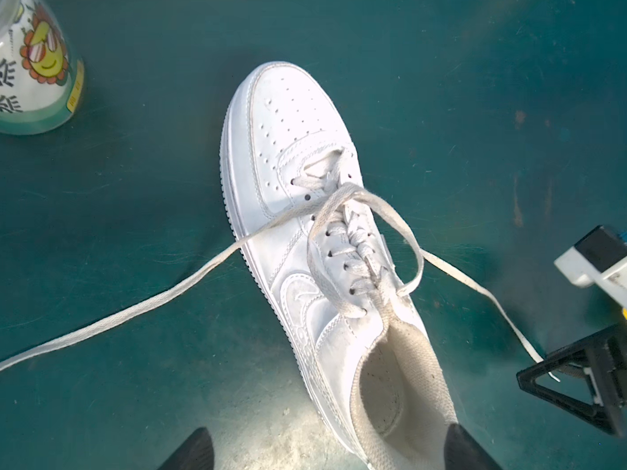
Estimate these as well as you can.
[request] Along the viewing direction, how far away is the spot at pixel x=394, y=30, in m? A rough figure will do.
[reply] 0.30 meters
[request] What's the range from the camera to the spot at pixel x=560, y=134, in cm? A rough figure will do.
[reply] 35 centimeters
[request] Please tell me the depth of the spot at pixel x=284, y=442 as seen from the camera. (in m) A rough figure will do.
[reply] 0.23 meters
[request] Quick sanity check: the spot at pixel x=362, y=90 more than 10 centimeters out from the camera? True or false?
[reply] true
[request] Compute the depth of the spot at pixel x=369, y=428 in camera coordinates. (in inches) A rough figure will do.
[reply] 6 inches
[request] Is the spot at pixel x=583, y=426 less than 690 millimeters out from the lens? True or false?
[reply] true
